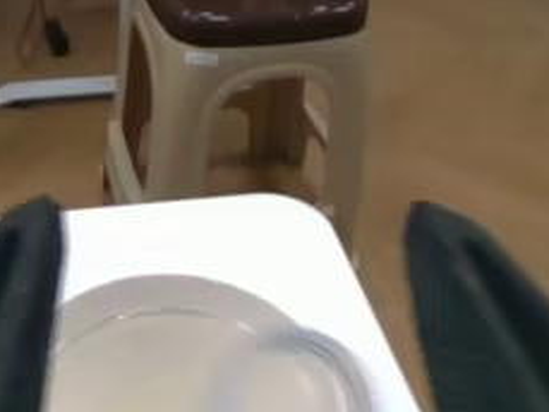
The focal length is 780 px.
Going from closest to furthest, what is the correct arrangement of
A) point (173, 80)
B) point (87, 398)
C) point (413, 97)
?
point (87, 398) < point (173, 80) < point (413, 97)

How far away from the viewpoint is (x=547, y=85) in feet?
6.211

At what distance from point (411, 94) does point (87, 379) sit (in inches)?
66.08

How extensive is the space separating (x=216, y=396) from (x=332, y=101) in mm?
973

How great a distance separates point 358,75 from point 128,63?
380mm

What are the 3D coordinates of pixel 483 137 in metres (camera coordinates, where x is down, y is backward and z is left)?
(-0.139, -1.708, -0.428)

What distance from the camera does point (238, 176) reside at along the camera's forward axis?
1.510 meters

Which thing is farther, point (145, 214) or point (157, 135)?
point (157, 135)

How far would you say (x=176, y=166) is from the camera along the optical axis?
3.556 feet

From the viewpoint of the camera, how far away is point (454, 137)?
1.696 metres

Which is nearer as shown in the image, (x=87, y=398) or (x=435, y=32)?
(x=87, y=398)

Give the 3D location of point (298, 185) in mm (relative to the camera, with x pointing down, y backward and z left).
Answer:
(-37, -1505, -41)

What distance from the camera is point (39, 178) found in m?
1.442

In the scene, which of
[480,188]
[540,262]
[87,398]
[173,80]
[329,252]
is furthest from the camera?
[480,188]

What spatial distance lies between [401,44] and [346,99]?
34.86 inches

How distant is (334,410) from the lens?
16.4 cm

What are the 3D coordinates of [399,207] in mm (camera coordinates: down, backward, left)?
(5, -1506, -228)

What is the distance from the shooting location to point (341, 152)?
1.179m

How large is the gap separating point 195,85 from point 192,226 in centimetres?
69.7

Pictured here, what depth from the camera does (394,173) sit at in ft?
5.184

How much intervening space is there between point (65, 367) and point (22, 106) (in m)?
1.527

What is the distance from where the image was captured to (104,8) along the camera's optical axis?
76.63 inches
